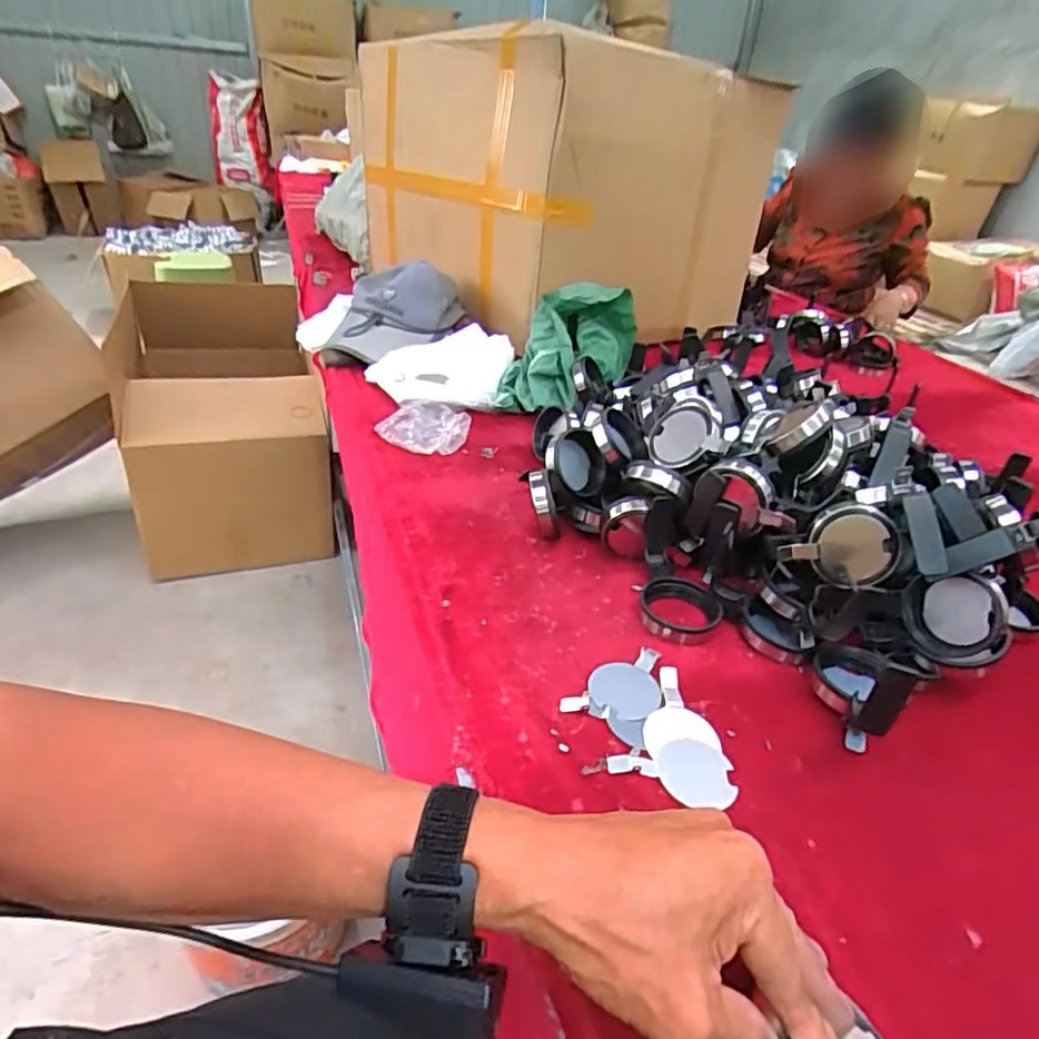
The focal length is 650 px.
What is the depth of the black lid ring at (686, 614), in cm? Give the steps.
Endpoints: (639, 609), (723, 609)
Physical span ~ 7.6 cm
Span in pixels = 723 - 639 = 84 px
Distance = focal length * physical span / span in pixels = 650 * 7.6 / 84 = 58.8 cm
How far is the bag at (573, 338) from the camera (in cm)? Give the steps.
Endpoints: (506, 370), (626, 369)
Physical span ~ 17.5 cm
Span in pixels = sqrt((626 - 506)**2 + (370 - 369)**2) = 120 px
Distance = focal length * physical span / span in pixels = 650 * 17.5 / 120 = 94.8 cm
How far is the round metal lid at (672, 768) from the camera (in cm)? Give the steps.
Endpoints: (610, 756), (729, 808)
Physical span ~ 8.9 cm
Span in pixels = sqrt((729 - 610)**2 + (808 - 756)**2) = 130 px
Distance = focal length * physical span / span in pixels = 650 * 8.9 / 130 = 44.5 cm
